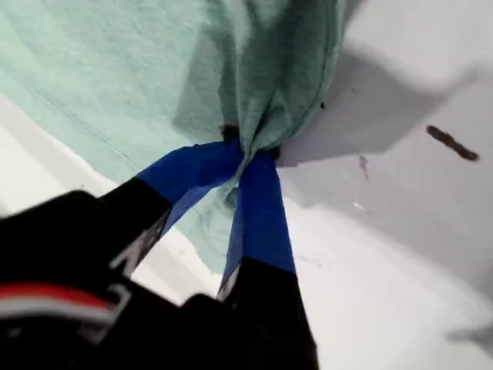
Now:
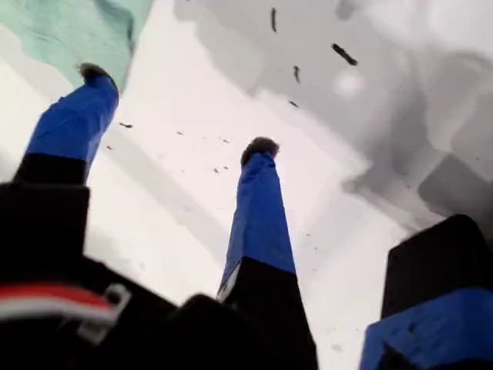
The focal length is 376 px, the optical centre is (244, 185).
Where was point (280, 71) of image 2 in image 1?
[351, 191]
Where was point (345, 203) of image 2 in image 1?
[455, 358]
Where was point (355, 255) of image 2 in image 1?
out of view
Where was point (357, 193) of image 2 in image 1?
[475, 349]
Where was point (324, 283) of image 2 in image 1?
out of view
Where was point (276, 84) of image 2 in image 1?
[346, 206]
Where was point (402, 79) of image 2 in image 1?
out of view
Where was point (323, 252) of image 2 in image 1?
out of view
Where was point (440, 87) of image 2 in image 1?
out of view
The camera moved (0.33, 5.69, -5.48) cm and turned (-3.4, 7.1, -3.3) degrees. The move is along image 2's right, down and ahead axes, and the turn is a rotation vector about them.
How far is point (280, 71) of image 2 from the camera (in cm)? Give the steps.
Same point in image 1: (351, 191)
Lens distortion: small
Corrected for the turn = (351, 191) rotated by (3.4, -7.1, 3.3) degrees = (302, 173)
Parallax in y = 173 - 71 = 102 px
Pixels from centre = 173 - 185 = -12 px
Depth = (focal length × move down - pixels from centre × move ahead) / parallax = (376 × 5.69 - (-12) × (-5.48)) / 102 = (2139.44 - 65.76) / 102 = 2073.68 / 102 = 20.3 cm
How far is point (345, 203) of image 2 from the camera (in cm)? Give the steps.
Same point in image 1: (455, 358)
Lens distortion: small
Corrected for the turn = (455, 358) rotated by (3.4, -7.1, 3.3) degrees = (385, 332)
Parallax in y = 332 - 203 = 129 px
Pixels from centre = 332 - 185 = 147 px
Depth = (focal length × move down - pixels from centre × move ahead) / parallax = (376 × 5.69 - 147 × (-5.48)) / 129 = (2139.44 - (-805.56)) / 129 = 2945 / 129 = 22.8 cm
